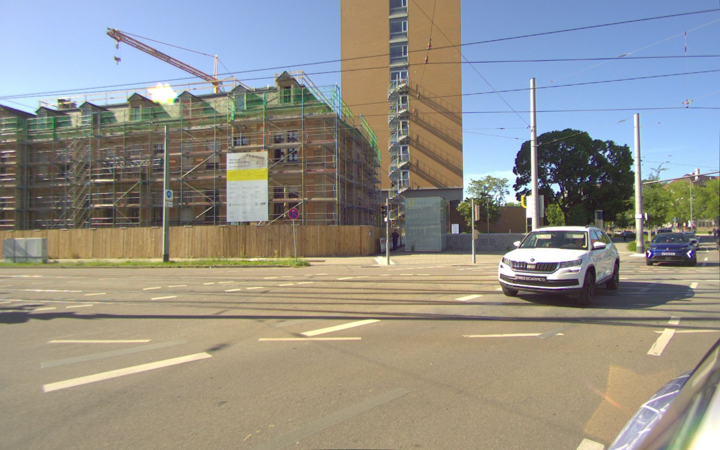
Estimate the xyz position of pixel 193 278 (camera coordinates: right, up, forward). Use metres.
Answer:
(-5.76, -1.98, 13.26)

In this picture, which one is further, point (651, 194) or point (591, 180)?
point (591, 180)

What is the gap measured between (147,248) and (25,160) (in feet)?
69.3

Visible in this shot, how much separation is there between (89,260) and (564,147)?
7069 centimetres

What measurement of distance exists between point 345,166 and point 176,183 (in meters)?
14.7

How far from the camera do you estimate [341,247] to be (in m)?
24.8

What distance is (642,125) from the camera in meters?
29.6

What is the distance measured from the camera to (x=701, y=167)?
1094 inches

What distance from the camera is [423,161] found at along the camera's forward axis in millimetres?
53850

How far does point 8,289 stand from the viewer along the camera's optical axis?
36.7 ft

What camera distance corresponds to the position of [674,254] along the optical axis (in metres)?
17.4

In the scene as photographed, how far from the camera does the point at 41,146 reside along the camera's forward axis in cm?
3532

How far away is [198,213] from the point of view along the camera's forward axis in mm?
31255

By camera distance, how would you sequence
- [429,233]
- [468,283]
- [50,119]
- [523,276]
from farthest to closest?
[50,119] → [429,233] → [468,283] → [523,276]

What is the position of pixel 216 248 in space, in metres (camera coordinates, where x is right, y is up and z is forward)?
(-9.06, -1.74, 24.28)

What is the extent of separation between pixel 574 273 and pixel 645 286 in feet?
13.2

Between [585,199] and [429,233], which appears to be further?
[585,199]

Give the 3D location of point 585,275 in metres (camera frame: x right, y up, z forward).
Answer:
(4.67, -1.07, 7.55)

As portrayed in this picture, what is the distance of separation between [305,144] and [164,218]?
47.1ft

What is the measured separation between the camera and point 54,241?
1058 inches

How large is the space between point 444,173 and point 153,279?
149 ft

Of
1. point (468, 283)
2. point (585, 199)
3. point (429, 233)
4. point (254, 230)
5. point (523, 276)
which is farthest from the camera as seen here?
point (585, 199)

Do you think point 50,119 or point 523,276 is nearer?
point 523,276
